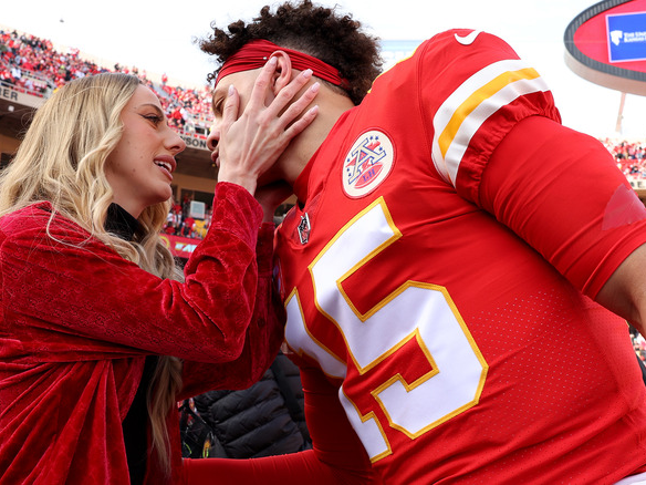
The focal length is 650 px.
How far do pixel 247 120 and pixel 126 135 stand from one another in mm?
512

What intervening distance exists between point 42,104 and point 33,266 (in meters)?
0.84

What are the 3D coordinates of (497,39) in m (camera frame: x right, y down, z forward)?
(0.32, -0.37, 1.20)

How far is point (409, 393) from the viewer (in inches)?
46.9

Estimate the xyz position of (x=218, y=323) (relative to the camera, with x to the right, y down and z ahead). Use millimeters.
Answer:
(-235, 183, 1452)

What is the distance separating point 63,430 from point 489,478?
3.01 ft

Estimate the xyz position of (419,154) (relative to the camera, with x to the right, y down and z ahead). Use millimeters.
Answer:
(177, -161, 1200)

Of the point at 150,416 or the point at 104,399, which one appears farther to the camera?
the point at 150,416

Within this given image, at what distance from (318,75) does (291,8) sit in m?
0.28

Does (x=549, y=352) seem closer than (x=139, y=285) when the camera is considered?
Yes

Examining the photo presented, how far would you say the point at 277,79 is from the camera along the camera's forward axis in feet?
5.61

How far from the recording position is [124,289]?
4.73ft

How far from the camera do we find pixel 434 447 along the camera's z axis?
3.73 feet

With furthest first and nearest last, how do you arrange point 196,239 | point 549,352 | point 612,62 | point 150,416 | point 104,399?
point 612,62 → point 196,239 → point 150,416 → point 104,399 → point 549,352

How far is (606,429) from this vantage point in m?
1.02

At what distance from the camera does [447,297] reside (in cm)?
115

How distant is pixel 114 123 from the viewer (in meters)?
1.93

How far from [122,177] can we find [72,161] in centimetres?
15

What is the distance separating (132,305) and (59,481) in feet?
1.31

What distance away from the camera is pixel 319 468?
1.78m

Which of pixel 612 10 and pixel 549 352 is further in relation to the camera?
pixel 612 10

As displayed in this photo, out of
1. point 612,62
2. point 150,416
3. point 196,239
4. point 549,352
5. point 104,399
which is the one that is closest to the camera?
point 549,352

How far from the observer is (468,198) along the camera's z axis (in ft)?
3.75
